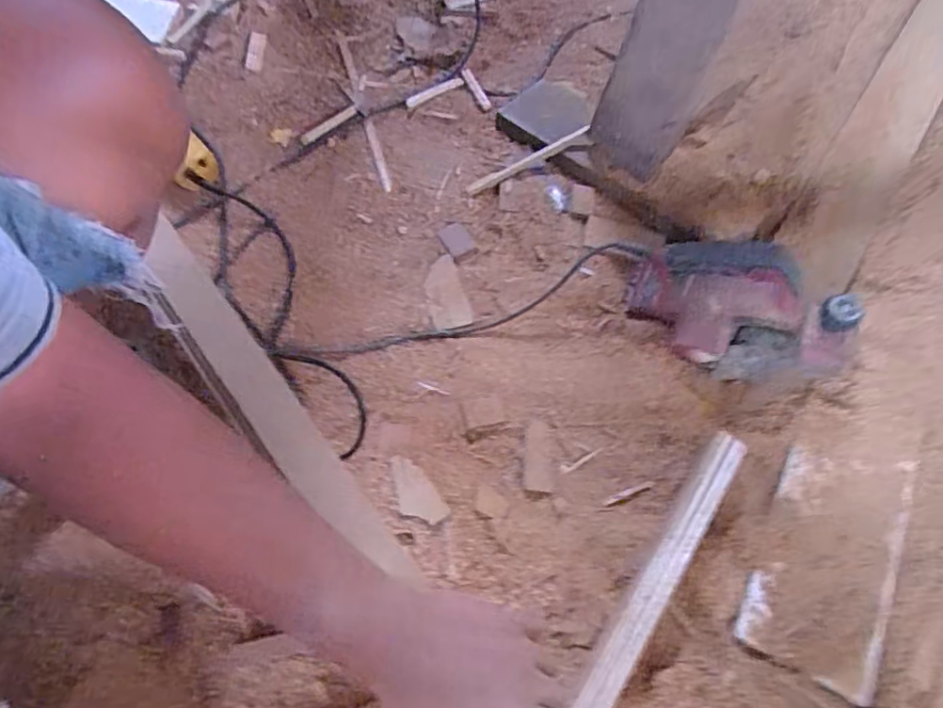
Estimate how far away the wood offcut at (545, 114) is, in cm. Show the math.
Edges: (505, 133), (584, 94)
Actual size: about 12.9 cm
Apparent size = sqrt((584 - 505)^2 + (133 - 94)^2) = 88 px
Focal length: about 590 px
Depth = focal length * actual size / apparent size = 590 * 12.9 / 88 = 86.5 cm
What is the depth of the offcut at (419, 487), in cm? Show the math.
Edges: (391, 458), (435, 526)
Actual size: about 8.4 cm
Apparent size = sqrt((435 - 391)^2 + (526 - 458)^2) = 81 px
Depth = focal length * actual size / apparent size = 590 * 8.4 / 81 = 61.2 cm
